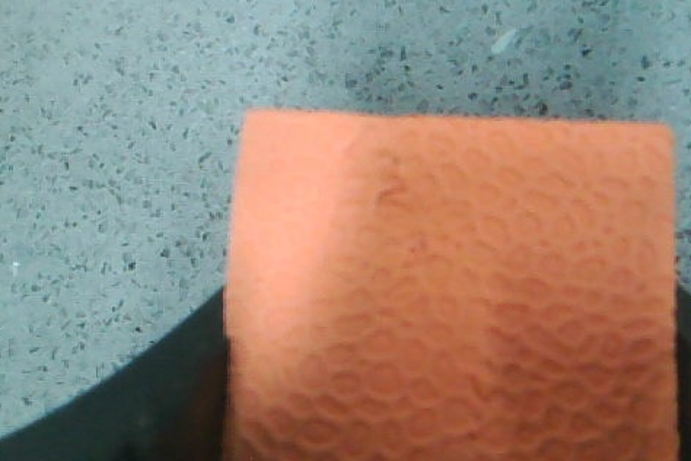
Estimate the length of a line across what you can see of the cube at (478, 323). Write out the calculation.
Real span ≈ 5.6 cm
Opposite edges: (225, 323), (675, 323)
Span in pixels = 675 - 225 = 450 px
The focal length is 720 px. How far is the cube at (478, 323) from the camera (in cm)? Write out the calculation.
Distance = focal length × real span / span in pixels = 720 × 5.6 / 450 = 9.0 cm
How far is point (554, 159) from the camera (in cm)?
9.3
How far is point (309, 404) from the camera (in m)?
0.09
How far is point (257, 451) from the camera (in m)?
0.08
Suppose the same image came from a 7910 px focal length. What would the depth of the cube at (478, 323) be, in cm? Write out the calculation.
Distance = focal length × real span / span in pixels = 7910 × 5.6 / 450 = 98.4 cm
